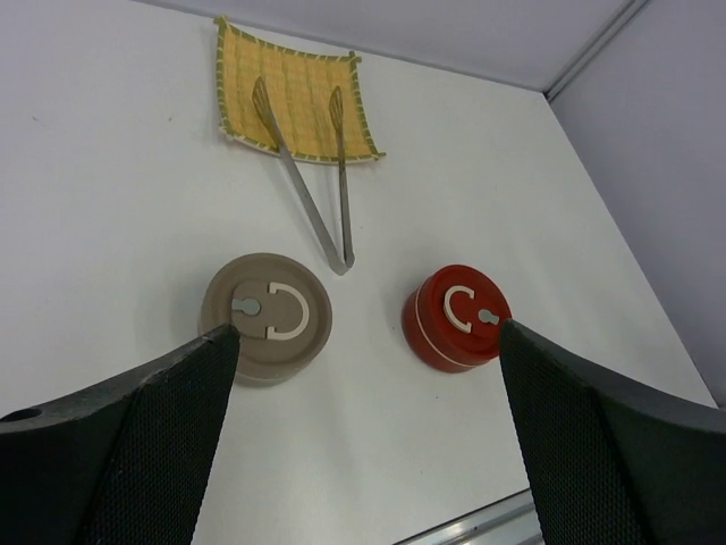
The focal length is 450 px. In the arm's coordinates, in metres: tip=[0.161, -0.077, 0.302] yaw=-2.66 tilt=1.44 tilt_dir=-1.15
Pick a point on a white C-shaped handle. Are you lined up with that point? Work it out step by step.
White C-shaped handle: pixel (276, 286)
Spot straight below the gripper: (226, 462)
Gap right in the image ≈ 0.013 m
Gap up in the image ≈ 0.143 m
Image right, in the arm's axes = (cos(yaw), sin(yaw)) = (cos(-2.66), sin(-2.66)) = (-0.886, -0.463)
Image up, in the arm's axes = (-sin(yaw), cos(yaw)) = (0.463, -0.886)
Move = gap right · image right + gap up · image up = 0.013 · (-0.886, -0.463) + 0.143 · (0.463, -0.886) = (0.055, -0.133) m
Goal = tip + move = (0.161, -0.077) + (0.055, -0.133) = (0.216, -0.210) m
Length of the move = √(0.055² + (-0.133)²) = 0.144 m
Lined up (within 0.02 m)? 0.144 ≥ 0.02, so no
